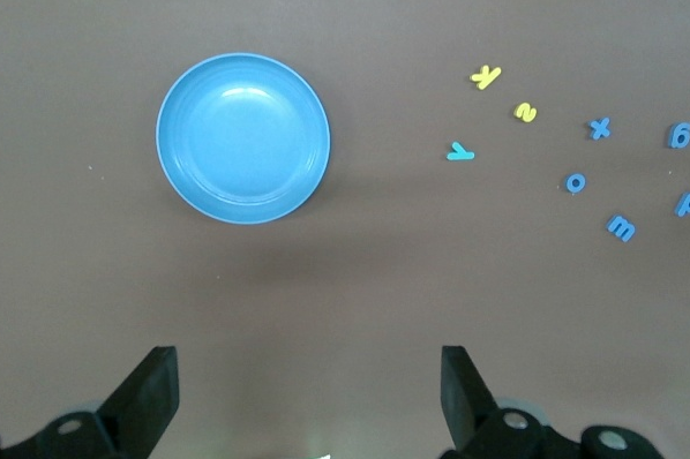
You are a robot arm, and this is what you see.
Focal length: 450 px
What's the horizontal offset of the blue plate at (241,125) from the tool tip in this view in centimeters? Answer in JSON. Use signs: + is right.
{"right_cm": -10.5}
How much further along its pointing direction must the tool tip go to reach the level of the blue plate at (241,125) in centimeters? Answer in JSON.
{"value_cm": 37.2}
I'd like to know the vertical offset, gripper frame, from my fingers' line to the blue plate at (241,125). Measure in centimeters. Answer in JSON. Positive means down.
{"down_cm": -10.3}
